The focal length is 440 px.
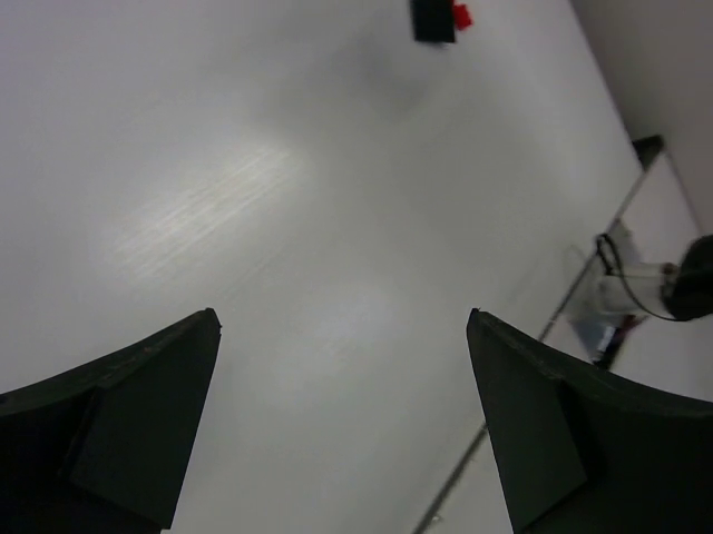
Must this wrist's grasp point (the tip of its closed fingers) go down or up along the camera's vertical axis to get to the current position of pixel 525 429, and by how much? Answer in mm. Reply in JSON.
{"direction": "down", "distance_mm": 19}

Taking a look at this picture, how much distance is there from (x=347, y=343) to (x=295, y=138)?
176 mm

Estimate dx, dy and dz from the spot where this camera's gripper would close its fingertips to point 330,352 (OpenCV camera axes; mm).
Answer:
(-19, 52, 213)

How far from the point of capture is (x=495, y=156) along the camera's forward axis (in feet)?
1.633

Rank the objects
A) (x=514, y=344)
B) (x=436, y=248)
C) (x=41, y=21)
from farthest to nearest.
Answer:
(x=436, y=248)
(x=41, y=21)
(x=514, y=344)

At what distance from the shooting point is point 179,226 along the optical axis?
0.999 feet

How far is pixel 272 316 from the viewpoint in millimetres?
337

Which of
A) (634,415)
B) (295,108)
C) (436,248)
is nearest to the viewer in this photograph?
(634,415)

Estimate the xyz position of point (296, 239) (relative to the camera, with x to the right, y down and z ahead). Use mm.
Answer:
(-52, -23, 353)

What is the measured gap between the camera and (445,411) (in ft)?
1.399

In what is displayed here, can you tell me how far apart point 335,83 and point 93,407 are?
0.360 meters

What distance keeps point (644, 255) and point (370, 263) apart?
0.505m

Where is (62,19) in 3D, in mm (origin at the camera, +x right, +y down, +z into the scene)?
(-190, -158, 276)

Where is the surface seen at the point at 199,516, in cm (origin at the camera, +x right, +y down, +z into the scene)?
(-11.0, 17.1, 29.7)

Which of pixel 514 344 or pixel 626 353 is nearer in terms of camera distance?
pixel 514 344

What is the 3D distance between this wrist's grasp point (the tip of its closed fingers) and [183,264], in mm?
195

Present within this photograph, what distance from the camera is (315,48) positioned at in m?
0.377

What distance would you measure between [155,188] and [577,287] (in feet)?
1.671

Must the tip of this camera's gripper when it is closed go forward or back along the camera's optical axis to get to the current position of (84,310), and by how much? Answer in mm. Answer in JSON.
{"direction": "forward", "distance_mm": 120}

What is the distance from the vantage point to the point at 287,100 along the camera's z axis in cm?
35.8

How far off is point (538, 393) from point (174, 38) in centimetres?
33.9

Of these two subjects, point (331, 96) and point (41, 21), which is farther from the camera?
point (331, 96)

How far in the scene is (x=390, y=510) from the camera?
1.254 feet

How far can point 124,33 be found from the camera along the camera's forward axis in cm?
29.5

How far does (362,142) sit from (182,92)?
0.512 feet

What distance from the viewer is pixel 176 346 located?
11.7cm

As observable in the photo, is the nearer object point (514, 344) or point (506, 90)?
point (514, 344)
